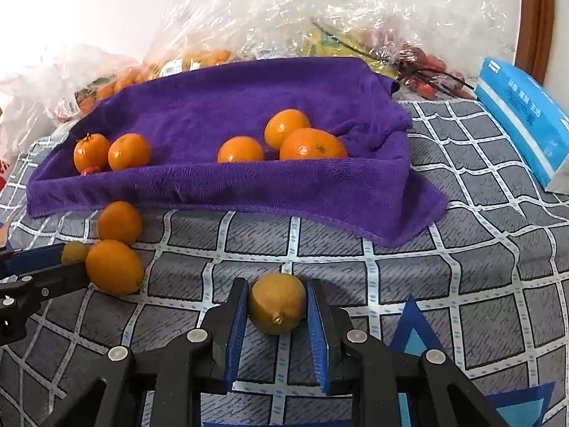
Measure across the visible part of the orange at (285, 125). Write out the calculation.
Physical size ~ 3.4 cm
Edges: (265, 141), (303, 113)
Apparent size = sqrt((303 - 265)**2 + (141 - 113)**2) = 47 px
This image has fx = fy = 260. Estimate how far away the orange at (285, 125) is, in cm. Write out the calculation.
Depth = focal length * physical size / apparent size = 260 * 3.4 / 47 = 18.8 cm
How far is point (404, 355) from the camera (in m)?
0.07
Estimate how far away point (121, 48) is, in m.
0.38
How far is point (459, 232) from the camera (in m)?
0.13
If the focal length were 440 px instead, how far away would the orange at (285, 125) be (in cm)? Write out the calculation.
Depth = focal length * physical size / apparent size = 440 * 3.4 / 47 = 31.8 cm
